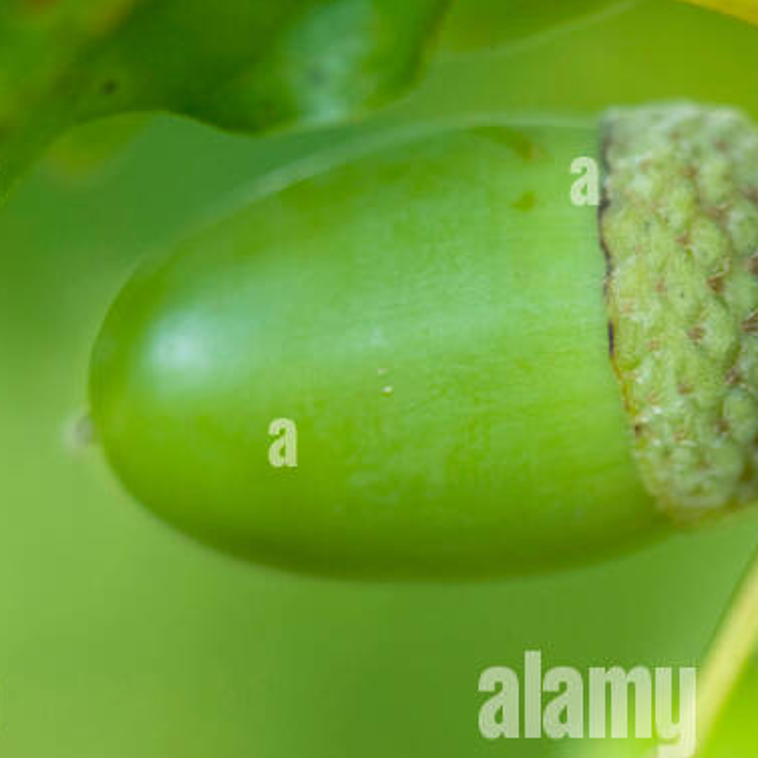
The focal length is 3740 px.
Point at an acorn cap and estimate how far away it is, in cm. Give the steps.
Position in the image: (706, 292)
Opposite edges: (700, 103), (706, 515)
Size in pixels = √((706 − 700)² + (515 − 103)²) = 412 px
True size ≈ 1.6 cm
Distance = focal length × true size ÷ size in pixels = 3740 × 1.6 ÷ 412 = 14.5 cm
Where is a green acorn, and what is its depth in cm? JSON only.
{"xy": [471, 348], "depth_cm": 13.6}
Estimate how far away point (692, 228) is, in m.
0.141
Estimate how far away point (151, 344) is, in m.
0.137
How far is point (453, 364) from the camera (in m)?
0.136
